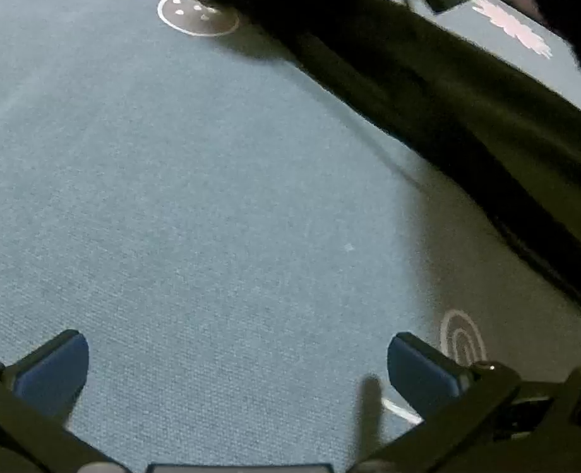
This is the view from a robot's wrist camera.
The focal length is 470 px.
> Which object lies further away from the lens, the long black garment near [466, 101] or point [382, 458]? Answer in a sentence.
Of the pair the long black garment near [466, 101] and point [382, 458], the one farther out is the long black garment near [466, 101].
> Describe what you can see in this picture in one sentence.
A long, dark piece of fabric, possibly a garment, lies across a blue-grey sheet with pale printed designs, and your gripper's fingers show at the bottom of the view.
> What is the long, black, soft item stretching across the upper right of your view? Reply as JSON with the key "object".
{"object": "dark cloth, possibly a garment"}
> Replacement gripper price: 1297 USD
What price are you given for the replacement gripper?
The replacement gripper is priced at 1297 USD.
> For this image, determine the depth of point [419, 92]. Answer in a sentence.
From the lens, point [419, 92] is about 29.2 cm away.
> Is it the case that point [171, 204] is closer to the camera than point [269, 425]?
No
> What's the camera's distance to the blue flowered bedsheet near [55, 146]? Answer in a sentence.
The depth of the blue flowered bedsheet near [55, 146] is 19.7 cm.
